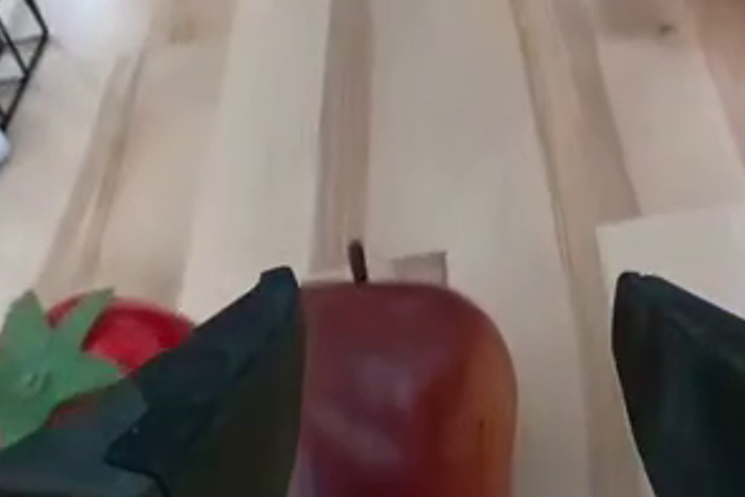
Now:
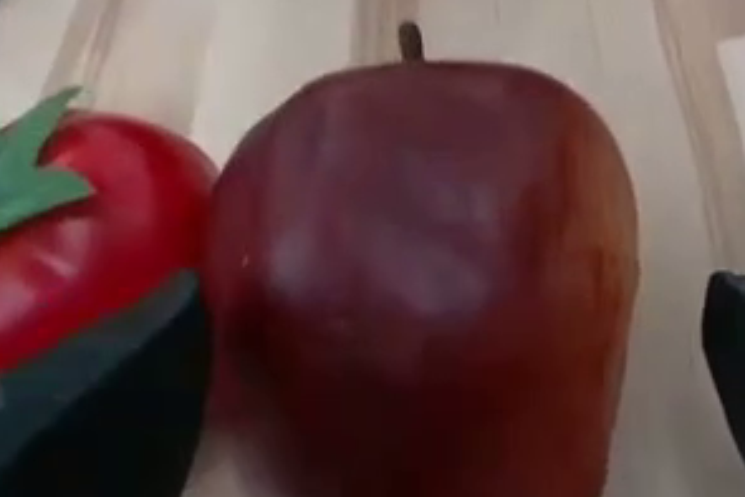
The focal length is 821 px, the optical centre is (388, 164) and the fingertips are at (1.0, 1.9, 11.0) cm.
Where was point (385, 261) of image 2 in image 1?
[336, 438]
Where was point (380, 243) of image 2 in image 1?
[333, 425]
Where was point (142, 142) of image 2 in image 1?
[158, 332]
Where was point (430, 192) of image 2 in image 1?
[367, 387]
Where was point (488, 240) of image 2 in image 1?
[405, 422]
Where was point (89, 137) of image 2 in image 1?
[119, 325]
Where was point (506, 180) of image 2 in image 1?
[419, 379]
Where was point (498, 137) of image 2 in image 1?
[416, 346]
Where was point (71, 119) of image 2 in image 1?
[105, 311]
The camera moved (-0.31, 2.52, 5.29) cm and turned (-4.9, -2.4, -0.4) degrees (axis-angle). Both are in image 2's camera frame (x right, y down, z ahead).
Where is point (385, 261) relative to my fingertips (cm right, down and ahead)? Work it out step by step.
Match in image 1: (336, 438)
Lens distortion: small
Without the rotation = (336, 438) rotated by (4.9, 2.4, 0.4) degrees = (370, 361)
Parallax in y = 361 − 261 = 100 px
Pixels from centre = 361 − 164 = 197 px
Depth = (focal length × move down − pixels from centre × move ahead) ÷ parallax = (821 × 2.52 − 197 × 5.29) ÷ 100 = (2068.92 − 1042.13) ÷ 100 = 1026.79 ÷ 100 = 10.3 cm
Right of the camera = (x − centre x) × depth ÷ focal length = (385 − 388) × 10.3 ÷ 821 = 0.0 cm
Down from the camera = (y − centre y) × depth ÷ focal length = (261 − 164) × 10.3 ÷ 821 = 1.2 cm
Offset = (right, down, depth) − fingertips = (0.0, 1.2, 10.3) − (1.0, 1.9, 11.0) = (-1.0, -0.7, -0.7) cm
If I closed now, would that point be between the fingertips? yes
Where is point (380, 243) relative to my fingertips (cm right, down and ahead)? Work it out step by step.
Match in image 1: (333, 425)
Lens distortion: small
Without the rotation = (333, 425) rotated by (4.9, 2.4, 0.4) degrees = (367, 349)
Parallax in y = 349 − 243 = 106 px
Pixels from centre = 349 − 164 = 185 px
Depth = (focal length × move down − pixels from centre × move ahead) ÷ parallax = (821 × 2.52 − 185 × 5.29) ÷ 106 = (2068.92 − 978.65) ÷ 106 = 1090.27 ÷ 106 = 10.3 cm
Right of the camera = (x − centre x) × depth ÷ focal length = (380 − 388) × 10.3 ÷ 821 = -0.1 cm
Down from the camera = (y − centre y) × depth ÷ focal length = (243 − 164) × 10.3 ÷ 821 = 1.0 cm
Offset = (right, down, depth) − fingertips = (-0.1, 1.0, 10.3) − (1.0, 1.9, 11.0) = (-1.1, -0.9, -0.7) cm
If I closed now, would that point be between the fingertips? maybe
